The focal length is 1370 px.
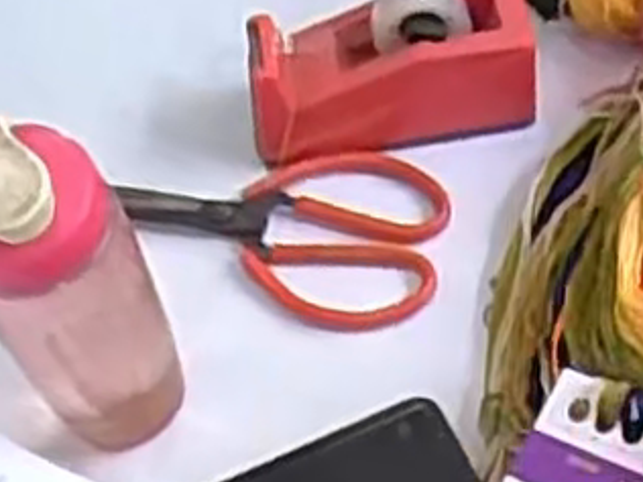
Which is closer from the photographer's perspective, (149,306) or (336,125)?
(149,306)

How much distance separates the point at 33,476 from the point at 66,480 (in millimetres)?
17

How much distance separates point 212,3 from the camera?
865mm

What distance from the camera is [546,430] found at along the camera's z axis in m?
0.598

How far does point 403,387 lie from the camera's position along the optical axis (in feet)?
2.194

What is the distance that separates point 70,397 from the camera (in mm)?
633

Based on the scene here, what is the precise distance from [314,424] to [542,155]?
0.200 m

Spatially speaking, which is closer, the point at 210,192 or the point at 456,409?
the point at 456,409

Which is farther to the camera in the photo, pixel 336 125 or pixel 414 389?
pixel 336 125

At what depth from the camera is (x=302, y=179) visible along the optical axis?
2.438 feet

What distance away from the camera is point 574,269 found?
654 mm

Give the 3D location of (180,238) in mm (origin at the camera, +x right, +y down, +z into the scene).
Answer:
(-74, -1, 735)

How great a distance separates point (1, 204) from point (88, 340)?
0.359ft

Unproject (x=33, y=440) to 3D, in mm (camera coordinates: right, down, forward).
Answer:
(-140, 97, 682)

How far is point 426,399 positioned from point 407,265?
8.4 cm

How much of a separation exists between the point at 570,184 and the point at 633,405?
6.10 inches

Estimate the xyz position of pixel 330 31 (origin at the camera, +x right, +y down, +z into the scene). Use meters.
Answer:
(0.005, -0.112, 0.739)

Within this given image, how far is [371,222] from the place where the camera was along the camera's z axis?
0.727 meters

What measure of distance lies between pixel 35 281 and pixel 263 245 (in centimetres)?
20.3

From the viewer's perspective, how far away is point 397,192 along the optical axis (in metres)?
0.736

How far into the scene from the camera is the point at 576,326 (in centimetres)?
63.5
